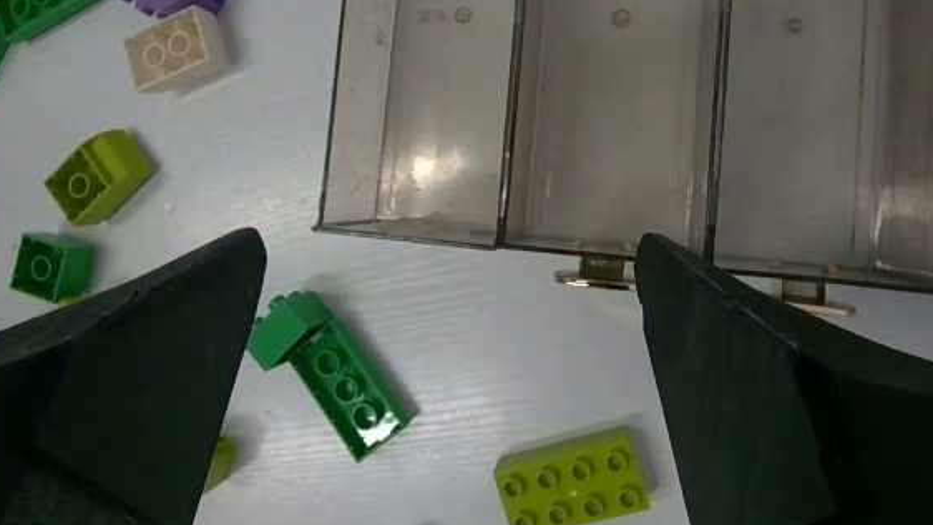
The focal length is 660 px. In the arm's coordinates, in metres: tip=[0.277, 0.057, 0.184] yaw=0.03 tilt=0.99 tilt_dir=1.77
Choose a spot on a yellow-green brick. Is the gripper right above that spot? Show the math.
Yellow-green brick: pixel (573, 482)
Spot straight below the gripper: (534, 240)
Offset right in the image ≈ 0.011 m
Offset up in the image ≈ -0.108 m
Image right, in the arm's axes = (cos(yaw), sin(yaw)) = (cos(0.03), sin(0.03)) = (1.000, 0.030)
Image up, in the arm's axes = (-sin(yaw), cos(yaw)) = (-0.030, 1.000)
Move = offset right × image right + offset up × image up = 0.011 × (1.000, 0.030) + (-0.108) × (-0.030, 1.000) = (0.014, -0.108) m
New position = tip + move = (0.277, 0.057) + (0.014, -0.108) = (0.291, -0.051) m
Distance to move = √(0.014² + (-0.108)²) = 0.109 m
Lined up (within 0.02 m)? 0.109 ≥ 0.02, so no
